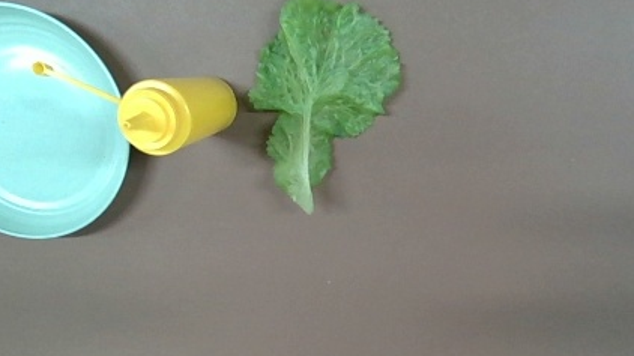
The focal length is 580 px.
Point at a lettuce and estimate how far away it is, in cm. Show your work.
Location: (328, 69)
Endpoints: (267, 149), (367, 14)
Apparent size = √((367 - 267)² + (149 - 14)²) = 168 px
True size ≈ 13.7 cm
Depth = focal length × true size / apparent size = 580 × 13.7 / 168 = 47.3 cm
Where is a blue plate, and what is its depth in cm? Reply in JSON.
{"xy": [21, 147], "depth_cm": 52.3}
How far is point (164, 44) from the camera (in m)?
0.493
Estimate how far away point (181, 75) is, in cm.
50.0
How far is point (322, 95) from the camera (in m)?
0.475
